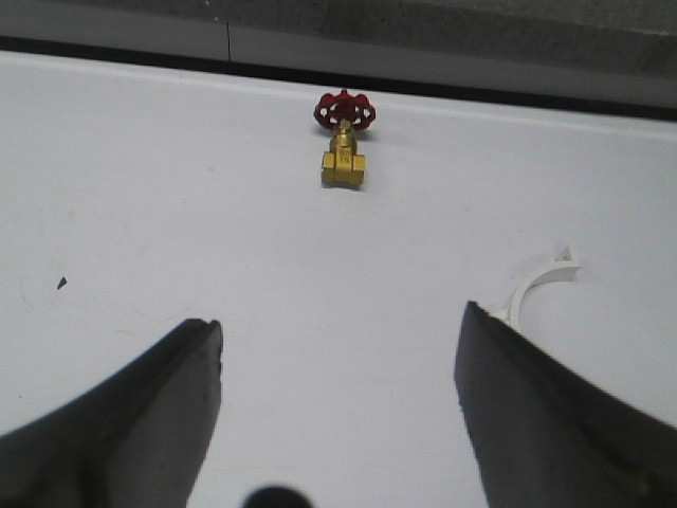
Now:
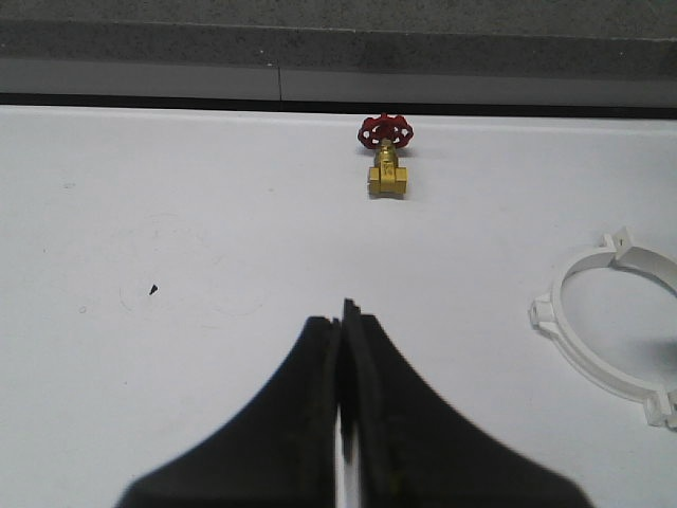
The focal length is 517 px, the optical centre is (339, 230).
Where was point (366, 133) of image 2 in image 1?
[323, 111]
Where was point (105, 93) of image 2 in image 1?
[21, 36]
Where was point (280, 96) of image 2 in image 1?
[229, 57]
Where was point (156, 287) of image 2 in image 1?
[65, 280]
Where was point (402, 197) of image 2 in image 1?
[359, 188]
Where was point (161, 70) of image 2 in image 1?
[87, 14]
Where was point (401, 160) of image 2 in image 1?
[361, 145]
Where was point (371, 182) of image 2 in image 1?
[325, 170]
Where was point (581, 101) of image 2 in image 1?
[558, 90]
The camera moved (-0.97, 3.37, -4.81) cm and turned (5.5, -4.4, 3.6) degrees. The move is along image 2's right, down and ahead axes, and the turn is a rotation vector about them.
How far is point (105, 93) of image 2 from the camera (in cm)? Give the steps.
Same point in image 1: (21, 36)
Lens distortion: small
Corrected for the turn = (21, 36) rotated by (-5.5, 4.4, -3.6) degrees = (72, 115)
Disparity in x = 72 − 105 = -33 px
Pixels from centre = 72 − 339 = -267 px
Depth = (focal length × move right − pixels from centre × move ahead) ÷ disparity = (517 × (-0.97) − (-267) × (-4.81)) ÷ (-33) = (-501.49 − 1284.27) ÷ (-33) = -1785.76 ÷ (-33) = 54.1 cm
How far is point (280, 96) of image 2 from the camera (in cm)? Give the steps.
Same point in image 1: (229, 57)
Lens distortion: small
Corrected for the turn = (229, 57) rotated by (-5.5, 4.4, -3.6) degrees = (264, 118)
Disparity in y = 118 − 96 = 22 px
Pixels from centre = 118 − 230 = -112 px
Depth = (focal length × move down − pixels from centre × move ahead) ÷ disparity = (517 × 3.37 − (-112) × (-4.81)) ÷ 22 = (1742.29 − 538.72) ÷ 22 = 1203.57 ÷ 22 = 54.7 cm
